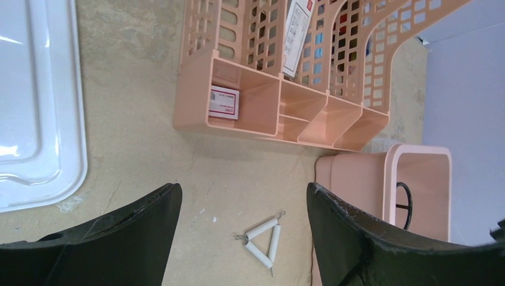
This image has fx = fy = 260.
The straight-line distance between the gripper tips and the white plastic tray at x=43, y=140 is 19.0 centimetres.
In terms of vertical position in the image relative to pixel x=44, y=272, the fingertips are further up.
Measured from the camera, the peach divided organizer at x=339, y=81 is 40.8 centimetres away.
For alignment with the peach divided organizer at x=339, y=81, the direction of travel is right.
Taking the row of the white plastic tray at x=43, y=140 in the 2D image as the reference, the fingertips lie below it.
